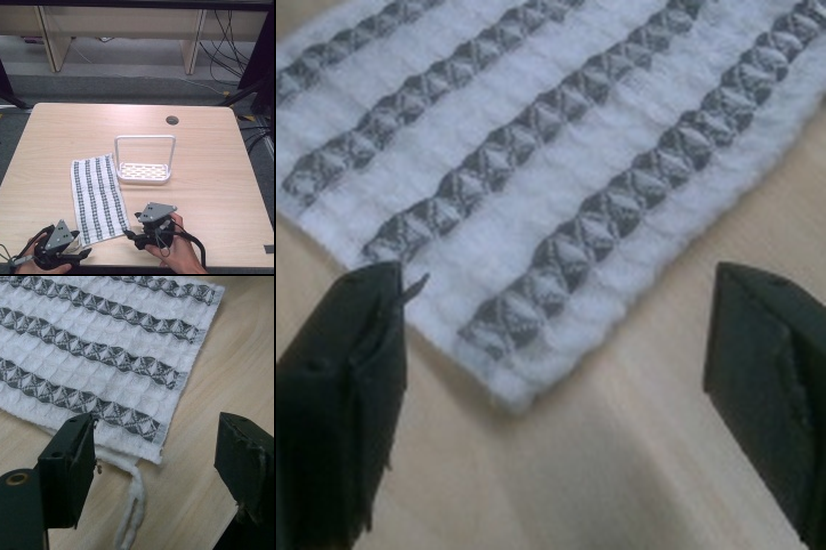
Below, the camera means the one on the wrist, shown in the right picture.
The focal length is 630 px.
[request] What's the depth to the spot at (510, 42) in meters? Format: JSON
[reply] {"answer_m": 0.196}
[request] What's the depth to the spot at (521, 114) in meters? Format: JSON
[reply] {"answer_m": 0.179}
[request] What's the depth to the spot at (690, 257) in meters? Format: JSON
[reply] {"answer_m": 0.160}
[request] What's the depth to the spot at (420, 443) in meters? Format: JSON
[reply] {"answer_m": 0.133}
